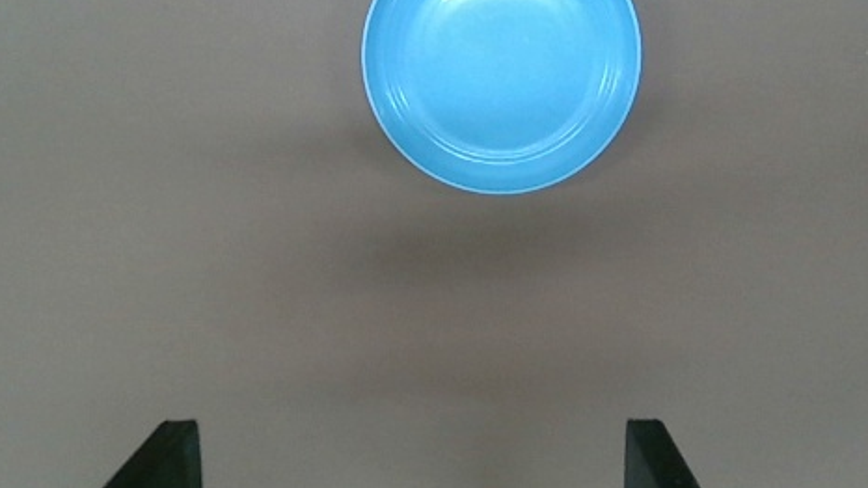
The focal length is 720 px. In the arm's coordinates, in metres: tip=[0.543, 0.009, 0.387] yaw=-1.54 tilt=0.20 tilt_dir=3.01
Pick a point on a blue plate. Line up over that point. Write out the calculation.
Blue plate: at (501, 32)
Going straight down, the gripper lands at: (462, 98)
Offset right in the image ≈ 0.029 m
Offset up in the image ≈ 0.048 m
Image right, in the arm's axes = (cos(yaw), sin(yaw)) = (cos(-1.54), sin(-1.54)) = (0.031, -1.000)
Image up, in the arm's axes = (-sin(yaw), cos(yaw)) = (1.000, 0.031)
Move = offset right × image right + offset up × image up = 0.029 × (0.031, -1.000) + 0.048 × (1.000, 0.031) = (0.049, -0.028) m
New position = tip + move = (0.543, 0.009) + (0.049, -0.028) = (0.592, -0.019) m
Distance to move = √(0.049² + (-0.028)²) = 0.056 m
Lined up already (within 0.02 m)? 0.056 ≥ 0.02, so no
